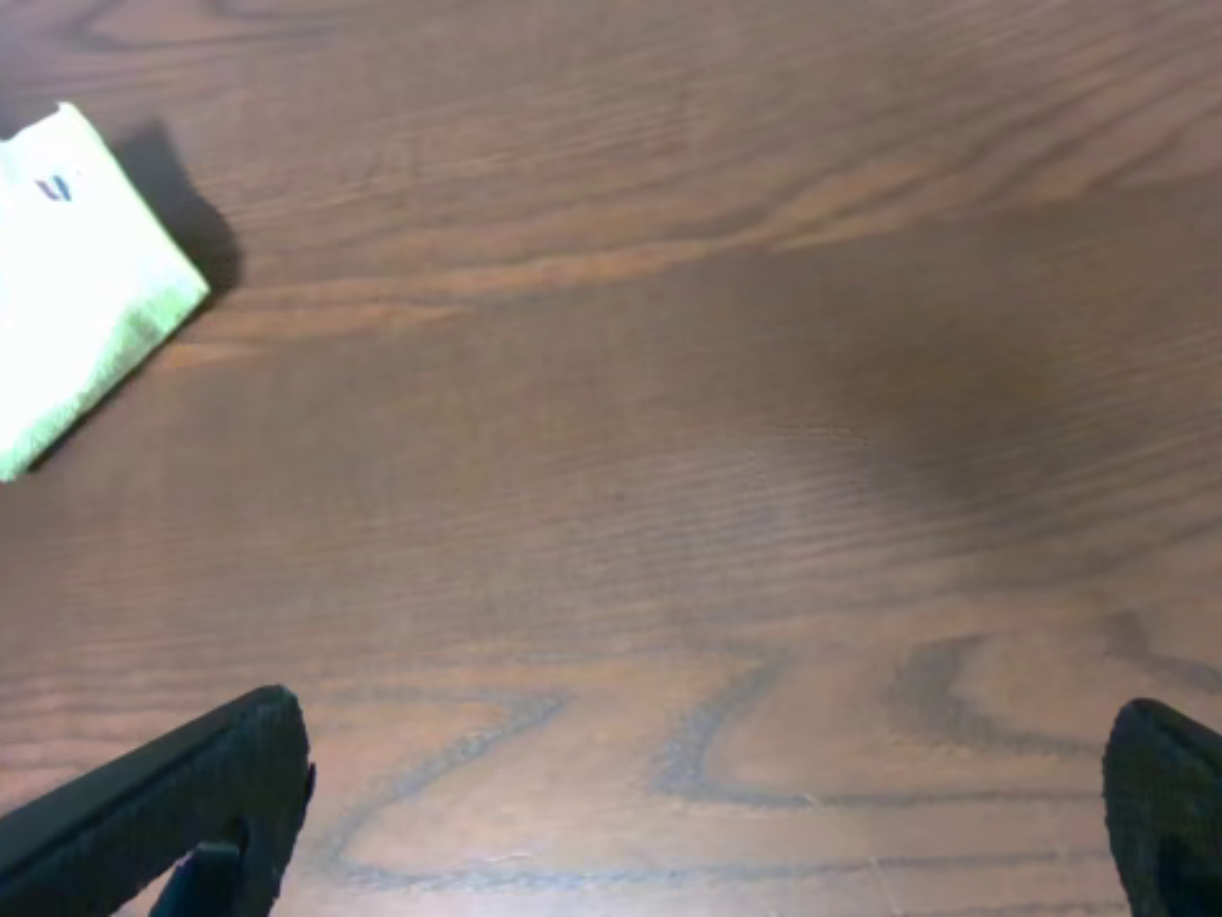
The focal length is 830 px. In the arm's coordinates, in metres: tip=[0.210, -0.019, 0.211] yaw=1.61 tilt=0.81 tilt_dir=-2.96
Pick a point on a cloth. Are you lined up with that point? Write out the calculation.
Cloth: pixel (47, 284)
Where the gripper would land if lowered straight down: (785, 769)
Offset right in the picture ≈ -0.324 m
Offset up in the picture ≈ 0.202 m
Picture right, in the arm's axes = (cos(yaw), sin(yaw)) = (cos(1.61), sin(1.61)) = (-0.039, 0.999)
Picture up, in the arm's axes = (-sin(yaw), cos(yaw)) = (-0.999, -0.039)
Move = offset right × picture right + offset up × picture up = -0.324 × (-0.039, 0.999) + 0.202 × (-0.999, -0.039) = (-0.189, -0.332) m
Target = tip + move = (0.210, -0.019) + (-0.189, -0.332) = (0.021, -0.351) m
Distance to move = √((-0.189)² + (-0.332)²) = 0.382 m
Lined up (within 0.02 m)? 0.382 ≥ 0.02, so no
